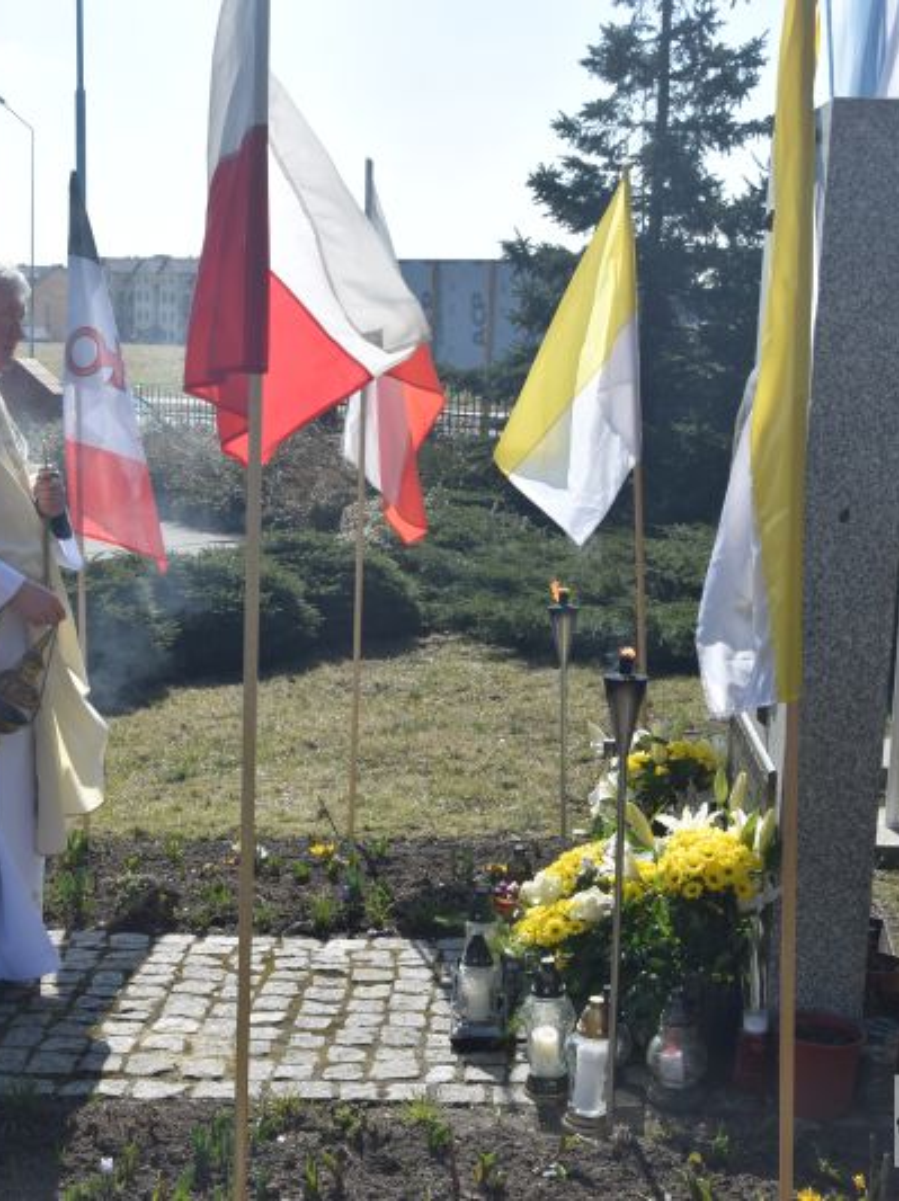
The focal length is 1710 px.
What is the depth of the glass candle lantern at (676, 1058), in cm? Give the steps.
Opposite edges: (678, 995), (678, 1107)
True size ≈ 33.4 cm
Size in the image = 1107 − 995 = 112 px
Distance from the camera = focal length × true size ÷ size in the image = 1710 × 33.4 ÷ 112 = 509.9 cm
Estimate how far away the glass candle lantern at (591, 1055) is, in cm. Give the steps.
Opposite edges: (592, 995), (588, 1131)
True size ≈ 38.4 cm
Size in the image = √((592 − 588)² + (1131 − 995)²) = 136 px
Distance from the camera = focal length × true size ÷ size in the image = 1710 × 38.4 ÷ 136 = 482.8 cm
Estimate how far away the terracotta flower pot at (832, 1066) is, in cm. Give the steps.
Opposite edges: (828, 1013), (823, 1122)
True size ≈ 31.3 cm
Size in the image = √((828 − 823)² + (1122 − 1013)²) = 109 px
Distance from the camera = focal length × true size ÷ size in the image = 1710 × 31.3 ÷ 109 = 491.0 cm
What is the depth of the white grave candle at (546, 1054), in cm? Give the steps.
Opposite edges: (546, 1024), (546, 1079)
True size ≈ 16.5 cm
Size in the image = 1079 − 1024 = 55 px
Distance from the camera = focal length × true size ÷ size in the image = 1710 × 16.5 ÷ 55 = 513.0 cm
